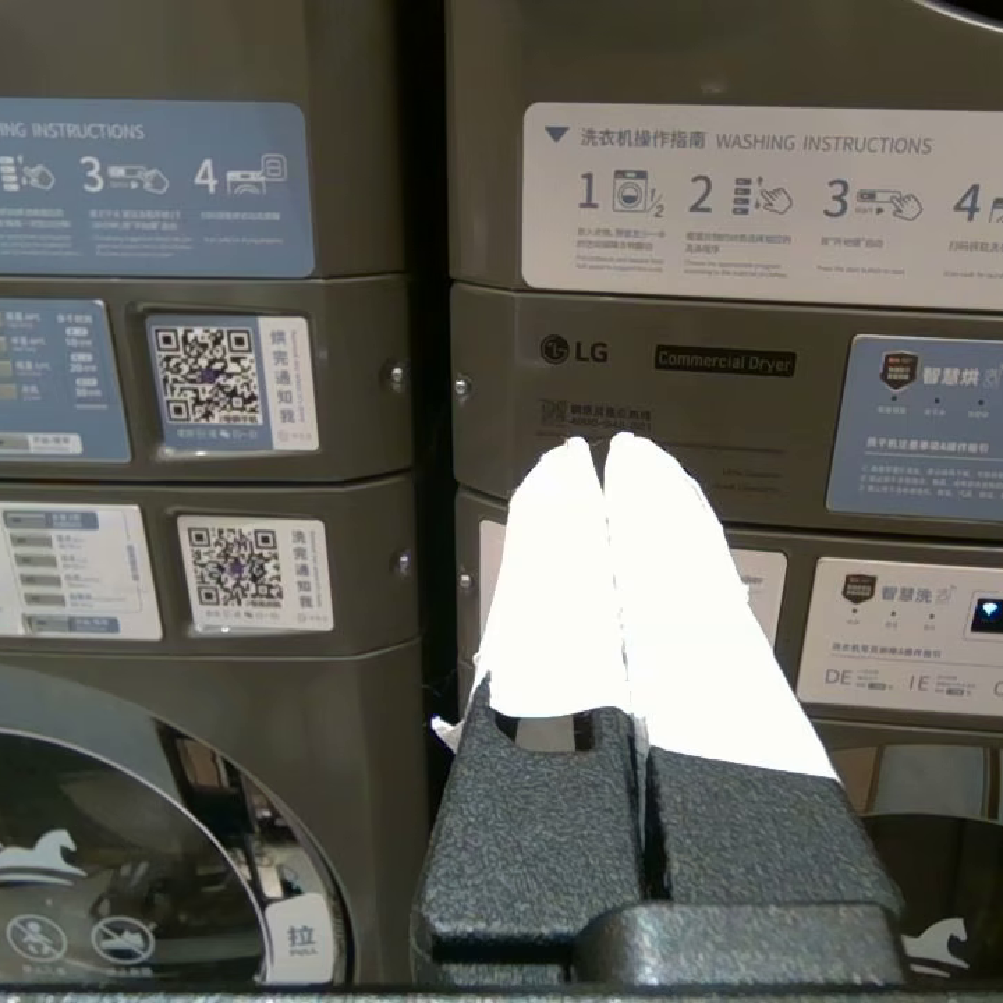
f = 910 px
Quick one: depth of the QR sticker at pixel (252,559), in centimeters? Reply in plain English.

From where the picture was taken, the QR sticker at pixel (252,559) is about 61.4 cm away.

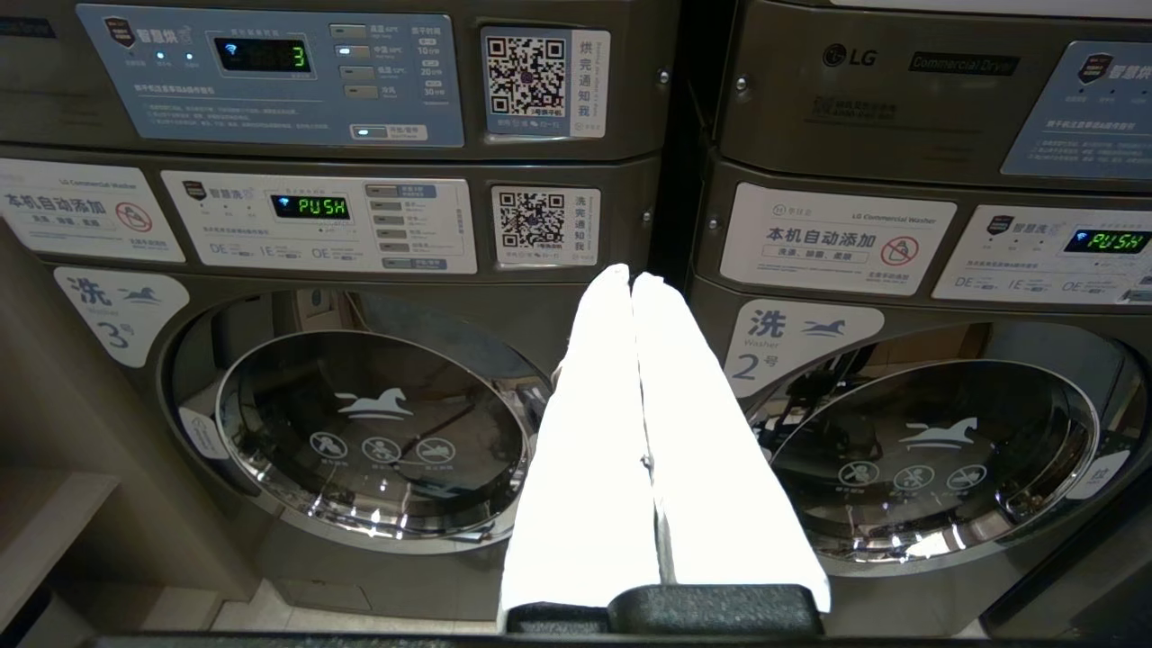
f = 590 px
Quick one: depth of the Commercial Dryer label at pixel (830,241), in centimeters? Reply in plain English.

From where the picture was taken, the Commercial Dryer label at pixel (830,241) is about 55.6 cm away.

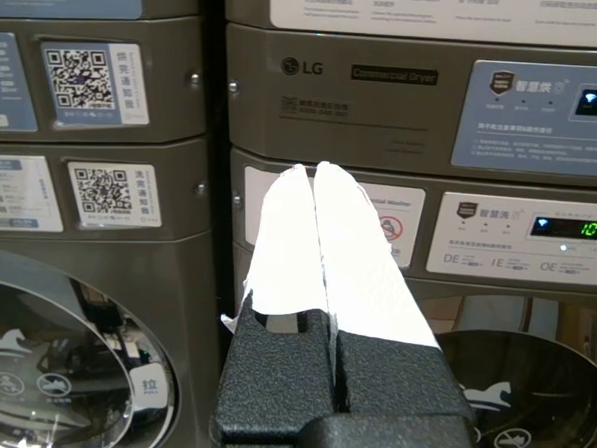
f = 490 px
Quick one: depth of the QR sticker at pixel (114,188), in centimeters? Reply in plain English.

From where the picture was taken, the QR sticker at pixel (114,188) is about 56.8 cm away.

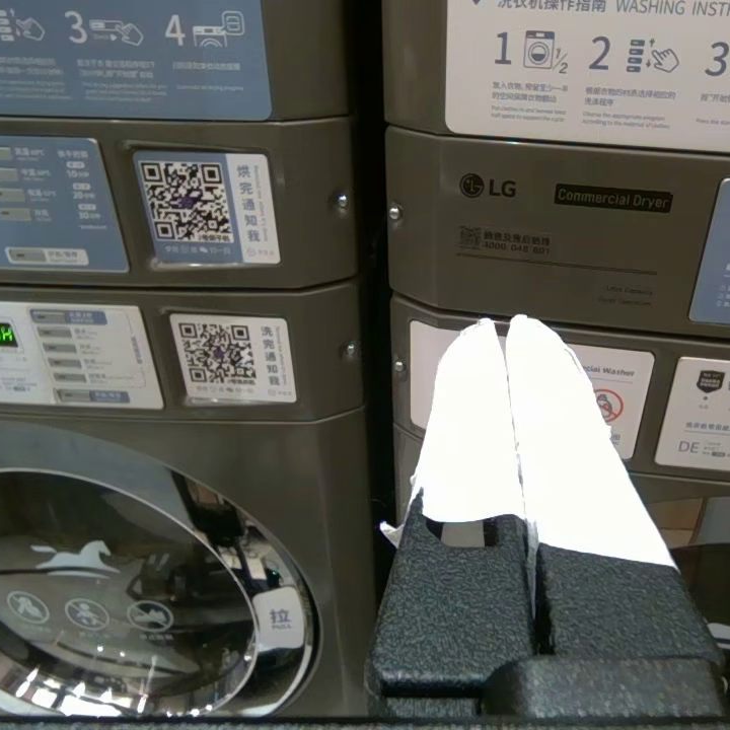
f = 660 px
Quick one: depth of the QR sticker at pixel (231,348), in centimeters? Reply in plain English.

From where the picture was taken, the QR sticker at pixel (231,348) is about 56.6 cm away.

